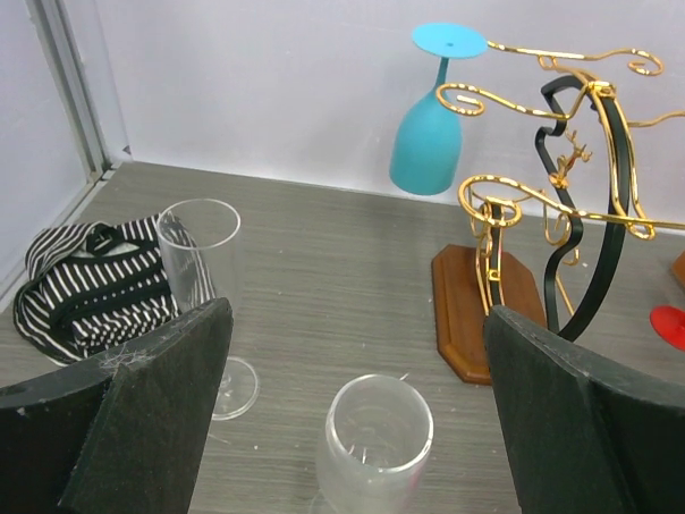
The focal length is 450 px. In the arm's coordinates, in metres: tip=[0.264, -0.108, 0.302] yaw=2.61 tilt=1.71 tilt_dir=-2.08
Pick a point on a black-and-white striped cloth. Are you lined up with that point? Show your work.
Black-and-white striped cloth: pixel (96, 293)
Spot straight below the gripper: (317, 492)
Error right in the image: about -0.247 m
Error up in the image: about 0.229 m
Image right, in the arm's axes = (cos(yaw), sin(yaw)) = (cos(2.61), sin(2.61)) = (-0.862, 0.507)
Image up, in the arm's axes = (-sin(yaw), cos(yaw)) = (-0.507, -0.862)
Move = error right * image right + error up * image up = -0.247 * (-0.862, 0.507) + 0.229 * (-0.507, -0.862) = (0.097, -0.323) m
New position = tip + move = (0.264, -0.108) + (0.097, -0.323) = (0.361, -0.431) m
Length of the move = sqrt(0.097^2 + (-0.323)^2) = 0.337 m
Lined up (within 0.02 m)? 0.337 >= 0.02, so no
